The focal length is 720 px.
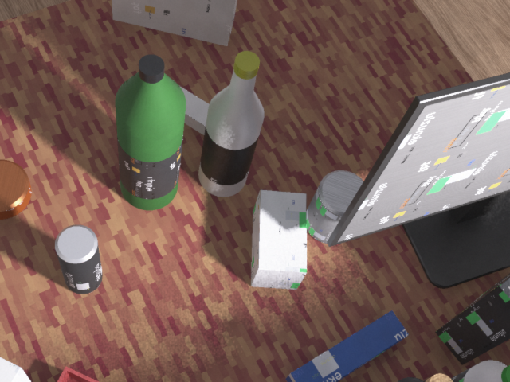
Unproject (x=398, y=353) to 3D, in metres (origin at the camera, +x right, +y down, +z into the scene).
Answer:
(0.208, 0.237, 1.041)

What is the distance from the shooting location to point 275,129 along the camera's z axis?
3.870 ft

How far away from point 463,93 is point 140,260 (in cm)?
56.3

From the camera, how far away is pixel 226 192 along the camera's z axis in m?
1.10

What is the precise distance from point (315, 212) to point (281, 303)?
142mm

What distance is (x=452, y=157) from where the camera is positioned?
2.659 ft

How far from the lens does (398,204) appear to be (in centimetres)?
89.7

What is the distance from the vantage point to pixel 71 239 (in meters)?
0.91

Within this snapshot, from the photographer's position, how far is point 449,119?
70.4 centimetres

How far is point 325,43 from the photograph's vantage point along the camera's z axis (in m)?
1.27

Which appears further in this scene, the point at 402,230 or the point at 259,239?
the point at 402,230

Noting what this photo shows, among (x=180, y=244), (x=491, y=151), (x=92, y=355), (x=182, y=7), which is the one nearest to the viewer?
(x=491, y=151)

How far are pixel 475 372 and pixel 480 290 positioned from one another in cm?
23.6

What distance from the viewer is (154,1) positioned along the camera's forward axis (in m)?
1.17

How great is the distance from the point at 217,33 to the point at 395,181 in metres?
0.53

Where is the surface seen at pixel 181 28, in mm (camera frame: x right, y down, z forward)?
(-125, -277, 1218)

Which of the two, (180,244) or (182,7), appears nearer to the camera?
(180,244)

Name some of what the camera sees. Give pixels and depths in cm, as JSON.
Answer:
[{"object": "box", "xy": [279, 239], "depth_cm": 100.9}]
